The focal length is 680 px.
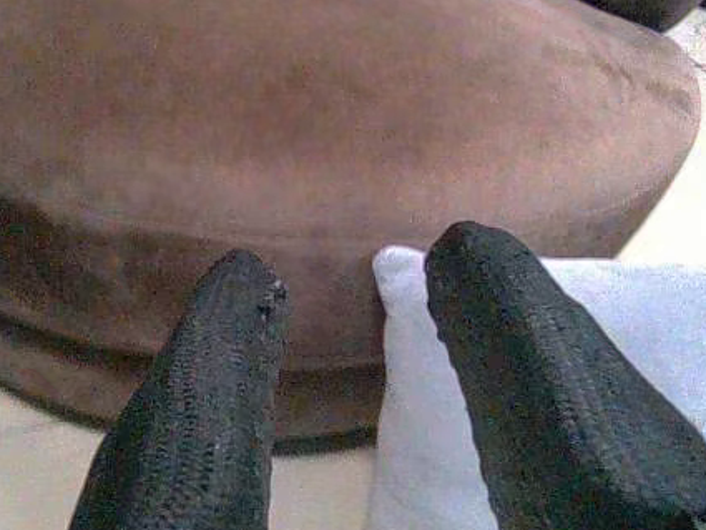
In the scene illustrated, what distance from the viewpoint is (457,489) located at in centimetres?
42.9

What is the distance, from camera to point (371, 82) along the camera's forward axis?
44.6 centimetres

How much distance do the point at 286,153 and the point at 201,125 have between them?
54 mm

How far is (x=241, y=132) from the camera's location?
408 millimetres

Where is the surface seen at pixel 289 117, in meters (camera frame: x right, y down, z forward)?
(-0.039, -0.092, 0.418)

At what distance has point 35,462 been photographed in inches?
24.79

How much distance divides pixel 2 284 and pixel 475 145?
0.338 metres

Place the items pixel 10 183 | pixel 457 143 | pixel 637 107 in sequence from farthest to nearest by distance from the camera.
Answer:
pixel 637 107
pixel 457 143
pixel 10 183

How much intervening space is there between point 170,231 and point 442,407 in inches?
7.68

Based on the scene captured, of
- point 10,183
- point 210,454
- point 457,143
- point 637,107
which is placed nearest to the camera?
point 210,454

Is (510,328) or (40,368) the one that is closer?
(510,328)

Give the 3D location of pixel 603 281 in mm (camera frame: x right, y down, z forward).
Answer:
(151, 10, 422)

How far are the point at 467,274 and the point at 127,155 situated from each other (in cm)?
34.4

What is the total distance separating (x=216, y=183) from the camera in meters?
0.399

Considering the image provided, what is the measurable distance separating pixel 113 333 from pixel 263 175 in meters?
0.169

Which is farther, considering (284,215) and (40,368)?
(40,368)

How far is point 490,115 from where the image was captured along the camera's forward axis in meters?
0.460

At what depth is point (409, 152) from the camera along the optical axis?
0.428 m

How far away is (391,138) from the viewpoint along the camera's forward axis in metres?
0.428

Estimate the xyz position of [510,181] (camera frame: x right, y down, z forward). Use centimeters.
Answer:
(10.2, -5.4, 44.7)

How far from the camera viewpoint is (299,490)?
655mm

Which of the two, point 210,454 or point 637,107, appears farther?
point 637,107

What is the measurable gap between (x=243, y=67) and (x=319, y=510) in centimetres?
41.9
